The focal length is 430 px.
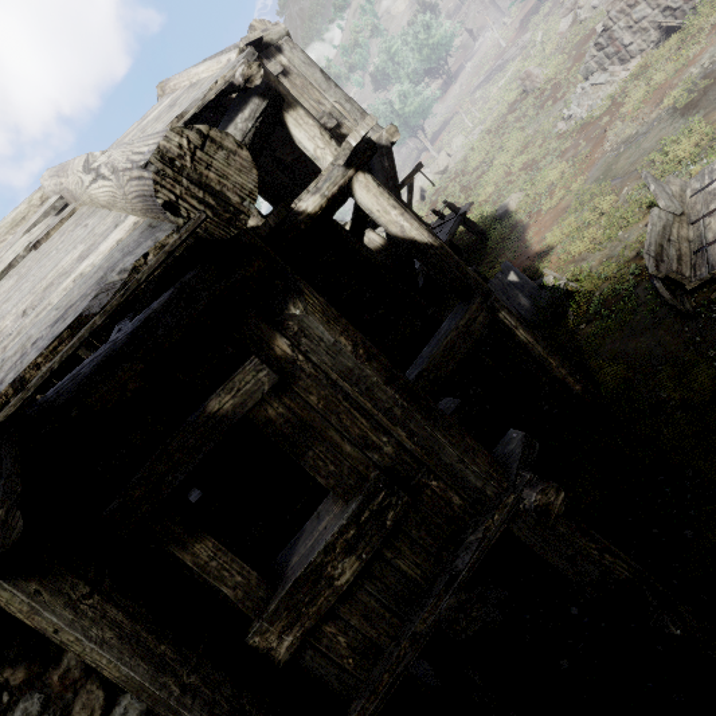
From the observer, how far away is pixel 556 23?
34588 mm

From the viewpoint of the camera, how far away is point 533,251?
45.9 feet

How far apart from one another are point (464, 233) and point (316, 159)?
730 inches

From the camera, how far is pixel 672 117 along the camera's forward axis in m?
12.0

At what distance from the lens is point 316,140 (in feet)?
18.4

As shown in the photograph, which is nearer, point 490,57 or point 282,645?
point 282,645

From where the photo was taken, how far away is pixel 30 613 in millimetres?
2241

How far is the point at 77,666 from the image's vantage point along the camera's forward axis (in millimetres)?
2406

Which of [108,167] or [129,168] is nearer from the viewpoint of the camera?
[129,168]

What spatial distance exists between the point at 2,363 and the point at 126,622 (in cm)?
159

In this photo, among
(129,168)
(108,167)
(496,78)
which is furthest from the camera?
(496,78)

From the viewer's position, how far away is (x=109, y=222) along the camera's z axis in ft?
10.4

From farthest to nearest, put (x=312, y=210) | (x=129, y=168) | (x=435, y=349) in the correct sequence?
(x=435, y=349) > (x=312, y=210) > (x=129, y=168)

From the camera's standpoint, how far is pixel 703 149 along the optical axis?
387 inches

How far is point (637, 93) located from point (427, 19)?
8440 cm

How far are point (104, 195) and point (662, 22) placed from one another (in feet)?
66.6

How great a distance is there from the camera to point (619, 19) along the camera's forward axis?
53.0ft

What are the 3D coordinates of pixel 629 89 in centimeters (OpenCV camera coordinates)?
(951, -945, 1560)

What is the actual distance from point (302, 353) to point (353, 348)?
362 mm

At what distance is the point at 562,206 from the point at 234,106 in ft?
40.8

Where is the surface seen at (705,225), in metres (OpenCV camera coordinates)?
(5.22, -2.00, 6.72)

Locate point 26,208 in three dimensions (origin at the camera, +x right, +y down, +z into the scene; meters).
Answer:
(-5.04, -2.26, 6.30)

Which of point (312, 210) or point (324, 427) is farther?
point (312, 210)
